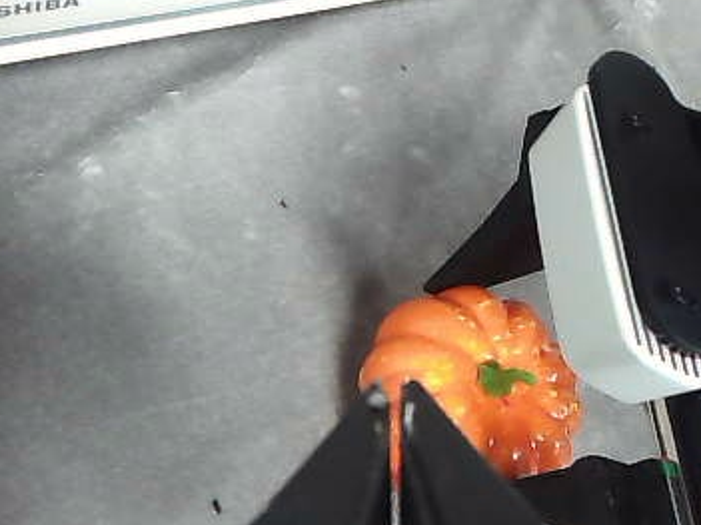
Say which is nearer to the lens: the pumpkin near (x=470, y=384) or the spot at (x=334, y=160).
The pumpkin near (x=470, y=384), by the look of it.
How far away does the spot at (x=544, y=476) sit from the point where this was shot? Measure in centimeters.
Approximately 28.4 centimeters.
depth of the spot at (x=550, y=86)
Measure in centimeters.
Its depth is about 45.7 centimeters.
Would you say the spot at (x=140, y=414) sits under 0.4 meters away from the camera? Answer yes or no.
Yes
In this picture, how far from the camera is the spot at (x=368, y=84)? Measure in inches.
Roughly 16.6 inches.
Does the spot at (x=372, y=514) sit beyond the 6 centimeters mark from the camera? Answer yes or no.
Yes
